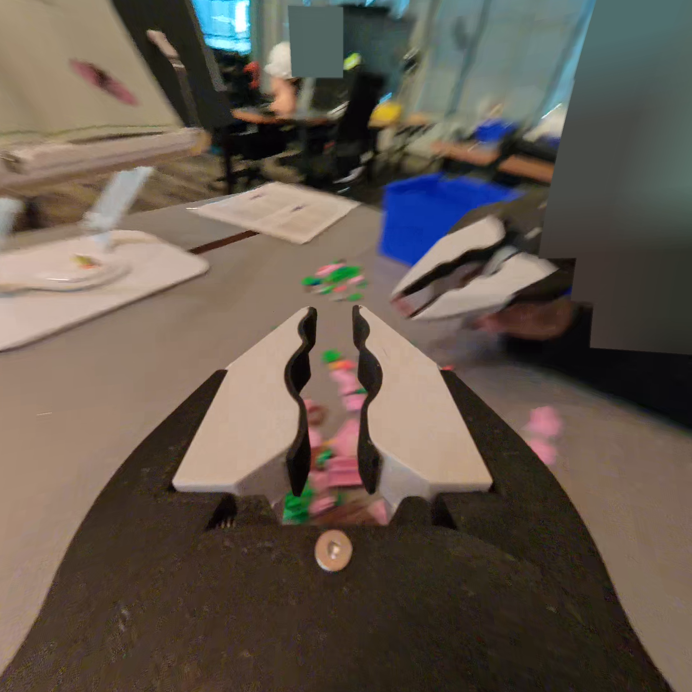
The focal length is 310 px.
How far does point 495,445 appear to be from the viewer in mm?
74

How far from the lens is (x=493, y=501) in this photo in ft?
0.21

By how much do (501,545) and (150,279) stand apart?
0.39 meters

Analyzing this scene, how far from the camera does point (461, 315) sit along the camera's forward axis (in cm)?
21.0

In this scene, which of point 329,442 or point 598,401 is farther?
point 598,401

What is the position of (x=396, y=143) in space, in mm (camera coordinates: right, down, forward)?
(728, -3017, 4551)

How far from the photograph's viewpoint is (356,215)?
2.120 feet

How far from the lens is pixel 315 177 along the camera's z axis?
2.12 metres

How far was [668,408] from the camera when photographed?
0.31 m

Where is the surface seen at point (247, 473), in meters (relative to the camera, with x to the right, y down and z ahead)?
(-0.021, 0.027, 0.065)

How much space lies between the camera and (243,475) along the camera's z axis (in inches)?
2.56

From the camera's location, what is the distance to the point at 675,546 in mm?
217

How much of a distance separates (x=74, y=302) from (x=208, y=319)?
0.12 metres

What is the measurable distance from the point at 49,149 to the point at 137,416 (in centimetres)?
18.0

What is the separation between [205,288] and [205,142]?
0.18 metres

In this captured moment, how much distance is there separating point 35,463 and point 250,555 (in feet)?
0.72

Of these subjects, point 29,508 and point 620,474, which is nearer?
point 29,508

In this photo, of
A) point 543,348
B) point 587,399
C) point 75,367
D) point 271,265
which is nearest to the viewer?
point 75,367

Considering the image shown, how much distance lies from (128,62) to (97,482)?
335 mm

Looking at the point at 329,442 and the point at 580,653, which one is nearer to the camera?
the point at 580,653

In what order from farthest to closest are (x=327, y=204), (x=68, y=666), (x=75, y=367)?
(x=327, y=204), (x=75, y=367), (x=68, y=666)

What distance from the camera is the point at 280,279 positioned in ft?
1.30

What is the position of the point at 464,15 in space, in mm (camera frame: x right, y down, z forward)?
(1887, -5309, 4893)
